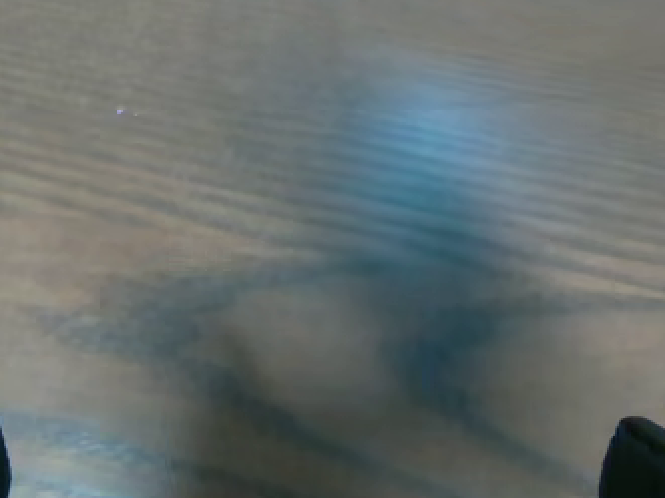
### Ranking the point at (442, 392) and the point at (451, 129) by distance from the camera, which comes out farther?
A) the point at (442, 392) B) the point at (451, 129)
B

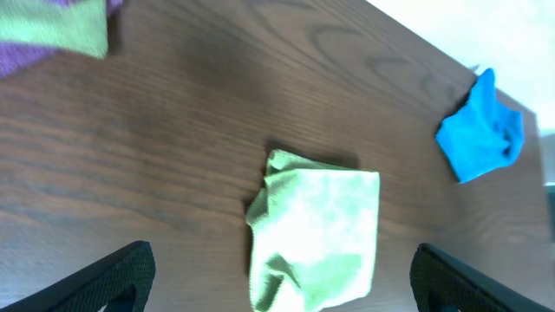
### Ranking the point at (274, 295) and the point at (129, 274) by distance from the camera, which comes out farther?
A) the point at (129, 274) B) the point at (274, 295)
B

